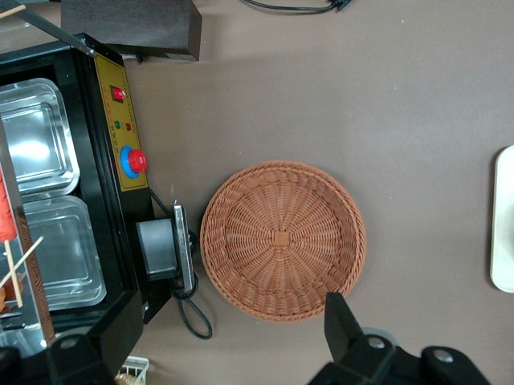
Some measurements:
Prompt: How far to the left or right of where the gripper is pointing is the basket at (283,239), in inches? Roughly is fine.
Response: Right: 2 in

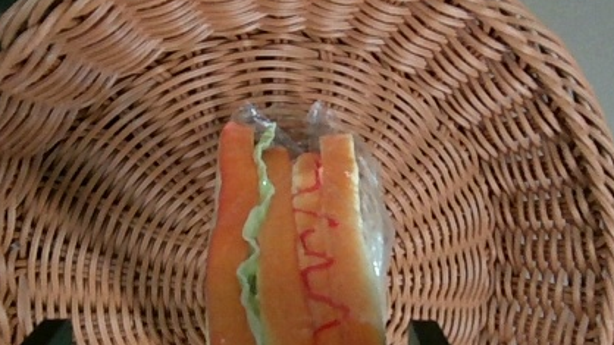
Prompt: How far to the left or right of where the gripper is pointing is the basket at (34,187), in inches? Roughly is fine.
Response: Left: 3 in

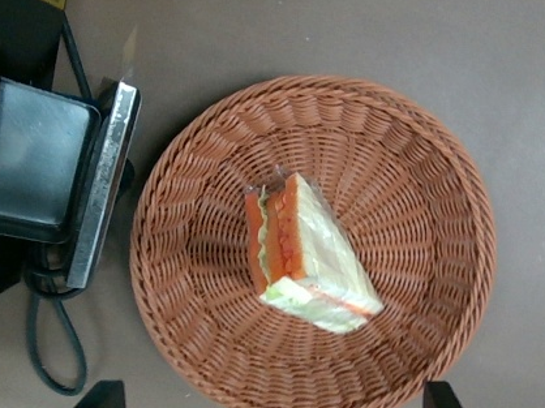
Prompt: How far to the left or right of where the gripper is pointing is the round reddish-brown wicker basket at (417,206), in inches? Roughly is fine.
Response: Right: 4 in

